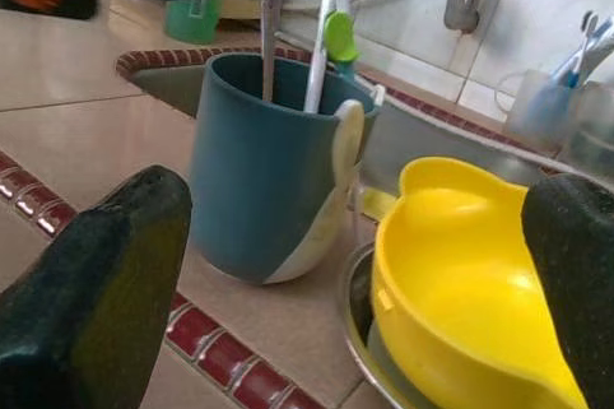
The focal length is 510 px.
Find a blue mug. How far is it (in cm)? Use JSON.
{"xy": [274, 166], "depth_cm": 20.7}
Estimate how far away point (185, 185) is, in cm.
9.6
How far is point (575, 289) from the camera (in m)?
0.082
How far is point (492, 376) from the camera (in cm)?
14.8
